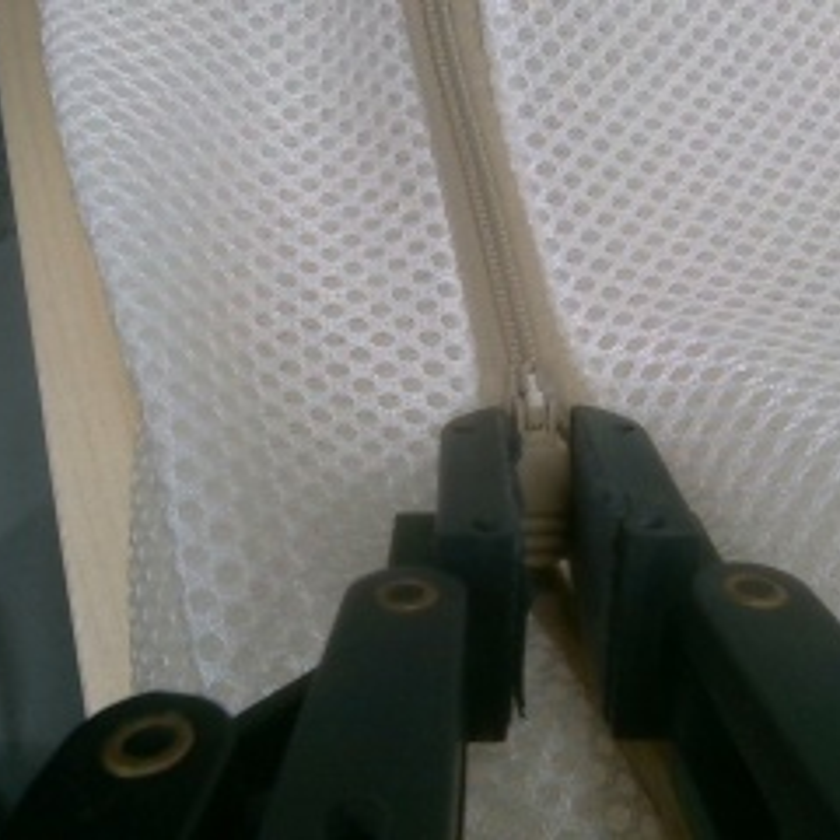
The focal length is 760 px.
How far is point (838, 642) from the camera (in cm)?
6.0
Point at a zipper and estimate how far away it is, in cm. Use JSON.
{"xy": [526, 383], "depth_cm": 10.0}
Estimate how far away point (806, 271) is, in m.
0.118
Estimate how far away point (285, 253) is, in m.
0.111
